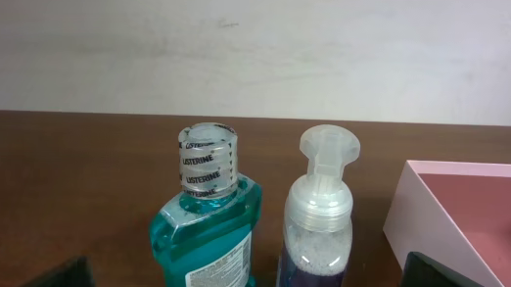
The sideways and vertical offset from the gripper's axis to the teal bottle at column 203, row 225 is 1.0 in left and 1.5 in down.
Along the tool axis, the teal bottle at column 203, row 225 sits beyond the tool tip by 2.7 in.
